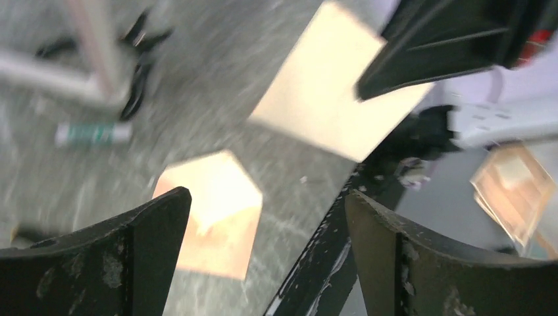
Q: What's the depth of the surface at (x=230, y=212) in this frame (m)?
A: ~0.436 m
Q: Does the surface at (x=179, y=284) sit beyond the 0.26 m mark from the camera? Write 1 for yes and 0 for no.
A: 1
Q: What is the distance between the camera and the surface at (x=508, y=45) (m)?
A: ~0.151 m
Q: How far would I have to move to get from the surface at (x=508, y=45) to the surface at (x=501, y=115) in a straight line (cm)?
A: ~33.4 cm
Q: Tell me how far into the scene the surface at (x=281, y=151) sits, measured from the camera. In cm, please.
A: ~49.3 cm
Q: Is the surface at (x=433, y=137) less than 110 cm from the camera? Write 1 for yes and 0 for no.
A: 1
